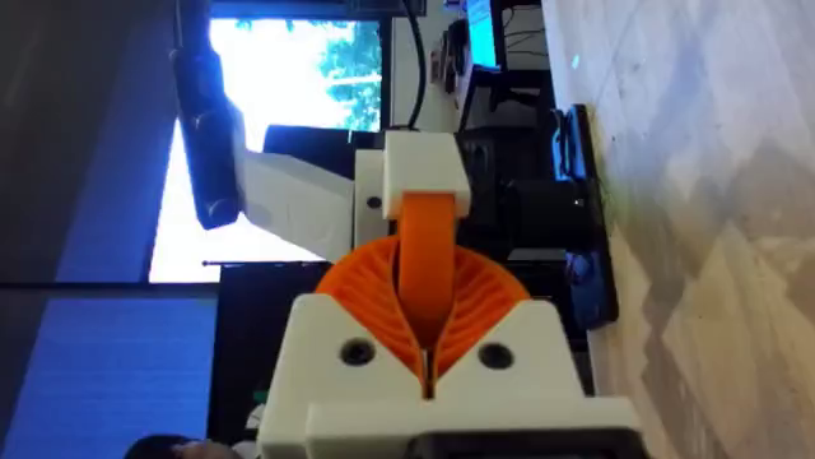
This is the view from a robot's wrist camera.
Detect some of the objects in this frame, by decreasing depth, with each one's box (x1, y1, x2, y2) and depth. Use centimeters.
bright window: [150, 19, 382, 282]; 344.6 cm
blue computer monitor: [467, 0, 506, 71]; 100.6 cm

